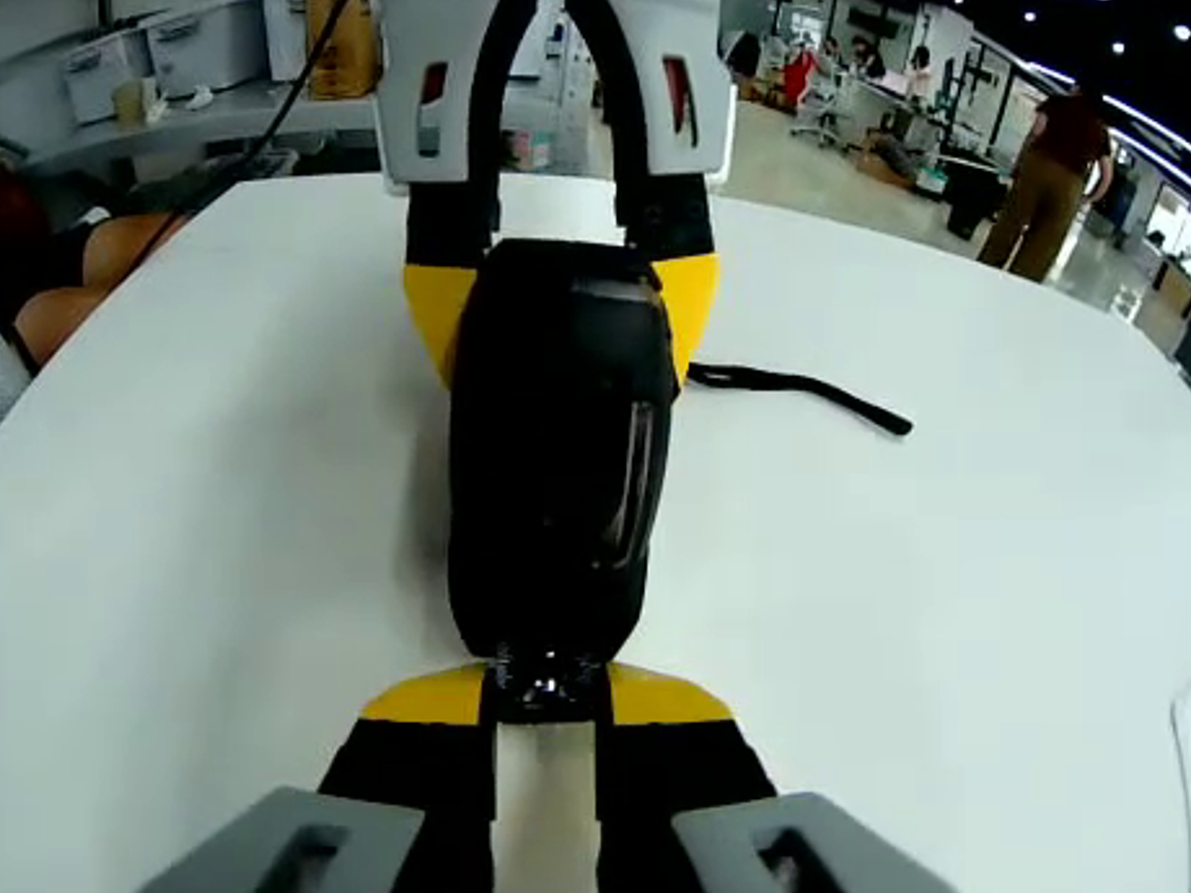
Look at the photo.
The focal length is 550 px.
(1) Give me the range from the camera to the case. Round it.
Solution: 10 cm
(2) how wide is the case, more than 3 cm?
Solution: yes
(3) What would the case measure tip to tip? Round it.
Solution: 8 cm
